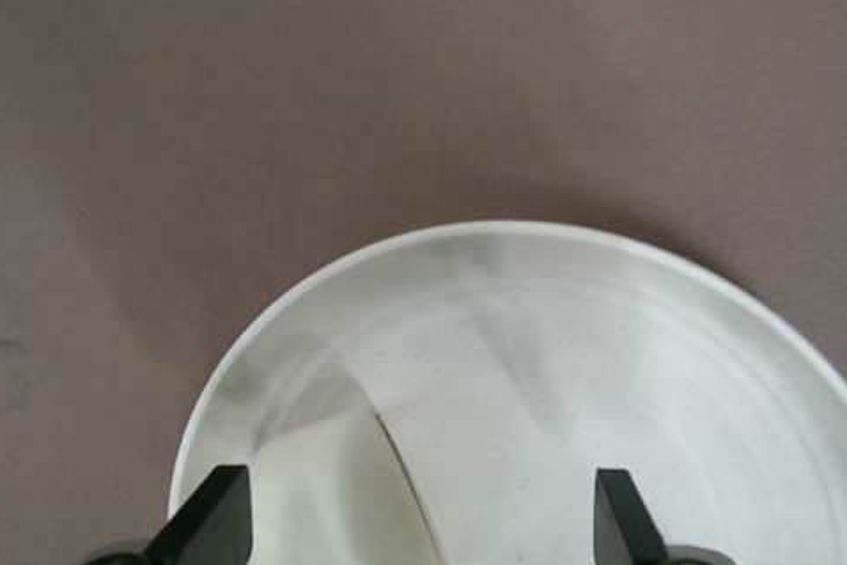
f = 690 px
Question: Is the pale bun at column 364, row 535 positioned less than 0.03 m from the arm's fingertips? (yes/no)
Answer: No.

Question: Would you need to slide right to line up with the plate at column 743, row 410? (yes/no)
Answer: Yes.

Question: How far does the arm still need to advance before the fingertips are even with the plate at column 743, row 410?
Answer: 0.016 m.

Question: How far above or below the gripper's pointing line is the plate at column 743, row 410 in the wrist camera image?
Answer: Up by 0.021 m.

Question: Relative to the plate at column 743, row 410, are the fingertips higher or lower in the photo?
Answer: Lower.

